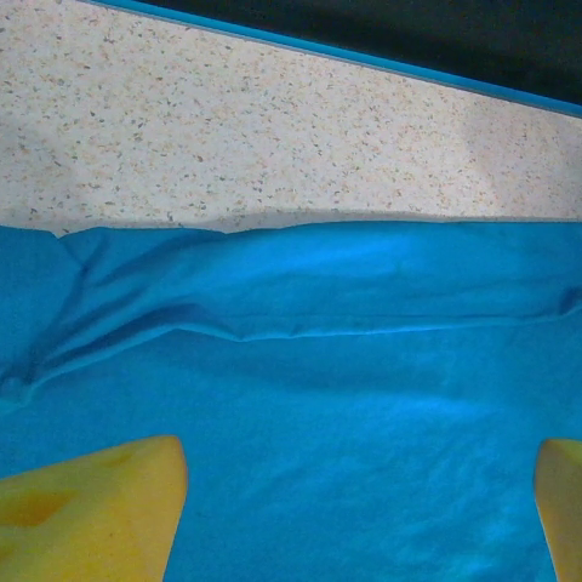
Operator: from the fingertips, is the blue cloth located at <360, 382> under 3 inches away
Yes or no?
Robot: no
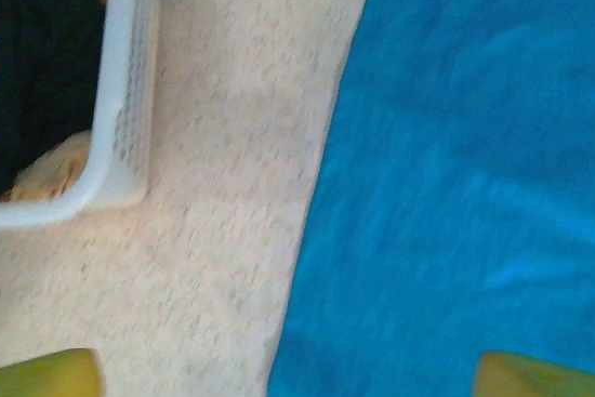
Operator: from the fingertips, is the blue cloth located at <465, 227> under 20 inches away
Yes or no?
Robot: yes
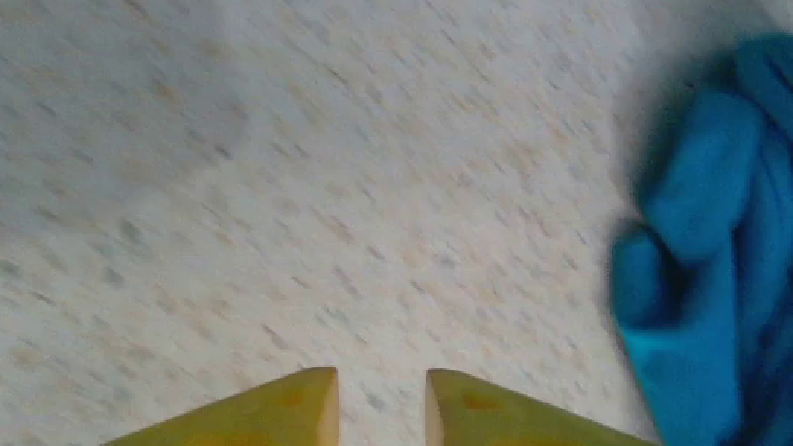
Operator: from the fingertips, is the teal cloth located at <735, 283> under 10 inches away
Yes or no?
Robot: yes
